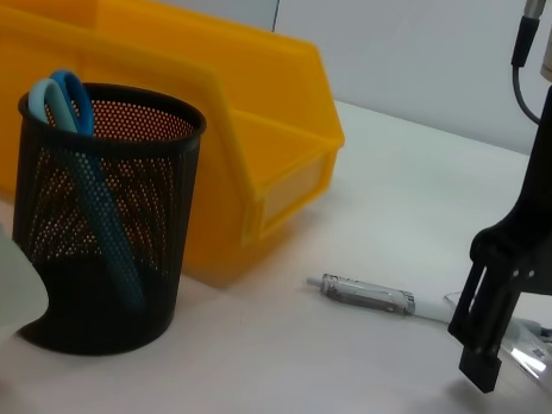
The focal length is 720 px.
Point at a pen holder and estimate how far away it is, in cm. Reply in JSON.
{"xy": [102, 200], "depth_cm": 30.8}
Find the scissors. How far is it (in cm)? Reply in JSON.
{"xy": [55, 92], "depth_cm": 32.7}
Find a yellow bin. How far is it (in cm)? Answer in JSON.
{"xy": [258, 87], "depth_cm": 50.7}
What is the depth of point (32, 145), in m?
0.308
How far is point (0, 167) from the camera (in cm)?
46.1
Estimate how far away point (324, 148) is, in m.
0.477
